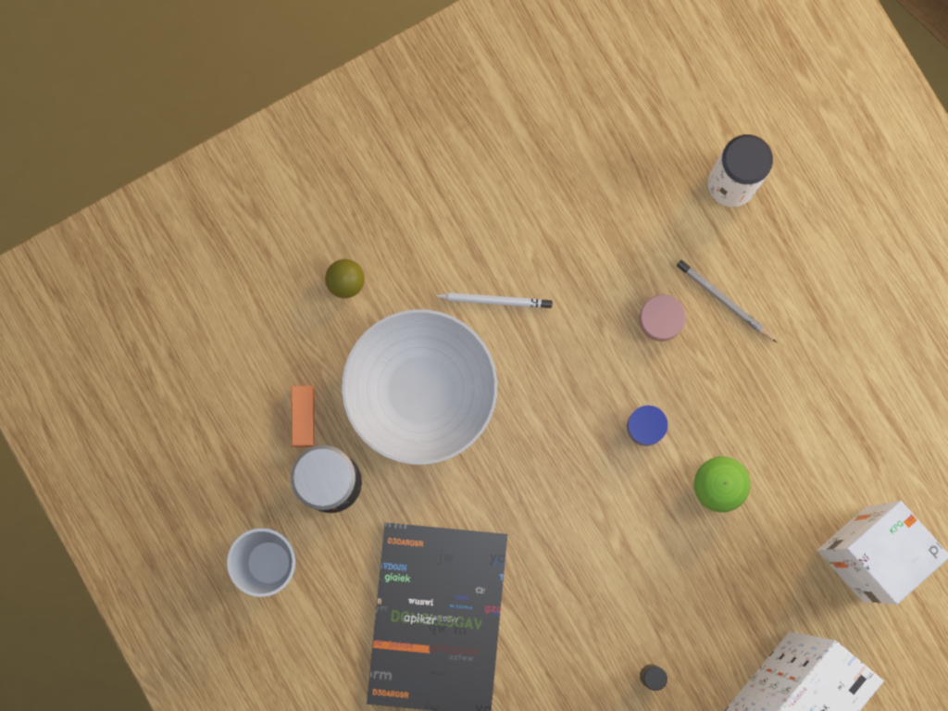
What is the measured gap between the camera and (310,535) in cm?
212.7

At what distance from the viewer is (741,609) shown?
6.944ft

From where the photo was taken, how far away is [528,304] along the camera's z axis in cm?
214.4

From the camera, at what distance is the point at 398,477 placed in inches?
83.99

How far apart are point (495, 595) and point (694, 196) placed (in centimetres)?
48.5

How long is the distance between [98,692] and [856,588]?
4.457 ft

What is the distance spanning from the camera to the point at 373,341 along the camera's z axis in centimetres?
212.0

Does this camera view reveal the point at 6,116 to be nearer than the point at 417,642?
No

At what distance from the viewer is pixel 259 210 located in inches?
85.26

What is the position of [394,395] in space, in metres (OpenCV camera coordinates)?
(-0.086, 0.044, 2.139)

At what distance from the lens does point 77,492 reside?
213.3 centimetres

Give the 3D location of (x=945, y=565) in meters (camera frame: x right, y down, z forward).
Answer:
(0.506, 0.225, 2.121)

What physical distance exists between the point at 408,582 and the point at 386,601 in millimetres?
31

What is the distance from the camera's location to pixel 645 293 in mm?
2154

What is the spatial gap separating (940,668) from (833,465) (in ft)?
0.80

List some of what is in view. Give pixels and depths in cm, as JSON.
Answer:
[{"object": "cylinder", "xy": [662, 318], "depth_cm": 212.9}, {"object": "ball", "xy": [344, 279], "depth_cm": 211.4}]

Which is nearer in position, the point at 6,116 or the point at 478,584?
the point at 478,584
